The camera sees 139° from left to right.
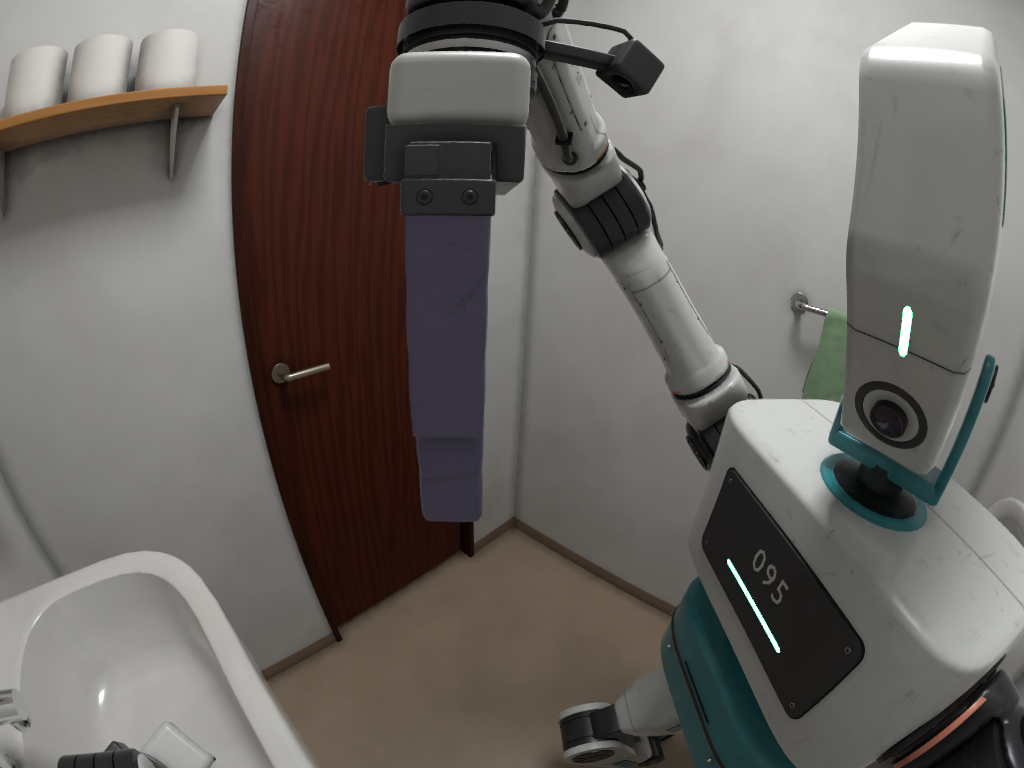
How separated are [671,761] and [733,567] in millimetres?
1070

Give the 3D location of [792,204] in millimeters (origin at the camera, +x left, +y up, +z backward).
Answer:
(-642, 411, -754)

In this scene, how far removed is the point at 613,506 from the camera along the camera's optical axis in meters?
1.359

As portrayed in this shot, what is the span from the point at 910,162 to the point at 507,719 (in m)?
1.370

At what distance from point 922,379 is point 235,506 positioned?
1.093 m

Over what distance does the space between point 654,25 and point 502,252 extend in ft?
2.675

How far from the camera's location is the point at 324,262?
0.848 meters

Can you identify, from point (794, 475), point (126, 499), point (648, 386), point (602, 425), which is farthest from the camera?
point (602, 425)

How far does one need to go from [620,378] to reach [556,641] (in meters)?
0.892

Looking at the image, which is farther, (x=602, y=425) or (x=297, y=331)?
(x=602, y=425)

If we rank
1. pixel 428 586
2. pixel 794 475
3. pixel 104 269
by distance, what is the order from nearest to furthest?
pixel 794 475, pixel 104 269, pixel 428 586

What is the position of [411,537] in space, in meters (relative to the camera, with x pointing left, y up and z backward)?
(0.342, -0.522, -1.341)

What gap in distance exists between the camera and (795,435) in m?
0.299

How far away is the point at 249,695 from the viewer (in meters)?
0.232

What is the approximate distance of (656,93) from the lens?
0.872 m

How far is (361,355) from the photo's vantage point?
100.2 cm

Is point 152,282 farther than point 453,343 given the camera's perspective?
Yes

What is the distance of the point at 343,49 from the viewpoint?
2.200 feet

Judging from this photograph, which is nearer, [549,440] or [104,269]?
[104,269]

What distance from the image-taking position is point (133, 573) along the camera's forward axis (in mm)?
309

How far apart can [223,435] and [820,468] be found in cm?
96.9

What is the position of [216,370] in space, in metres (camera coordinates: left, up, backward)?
(0.587, 0.027, -0.695)

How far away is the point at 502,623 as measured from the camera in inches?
50.64
